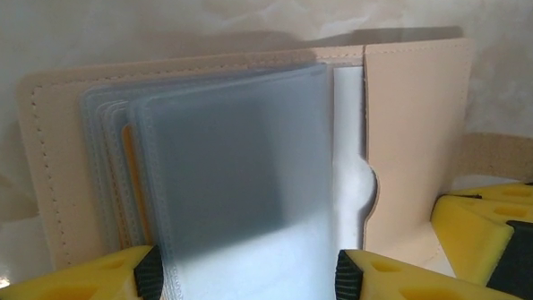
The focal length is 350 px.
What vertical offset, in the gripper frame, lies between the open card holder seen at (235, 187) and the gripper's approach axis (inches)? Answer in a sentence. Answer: The open card holder seen at (235, 187) is 0.6 inches up.
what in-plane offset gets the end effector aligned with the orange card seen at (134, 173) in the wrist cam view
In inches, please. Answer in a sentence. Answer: The move is 1.2 inches to the left and 0.9 inches up.
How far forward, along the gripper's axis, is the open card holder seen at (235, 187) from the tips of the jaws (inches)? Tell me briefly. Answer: Roughly 0.6 inches ahead of the tips.
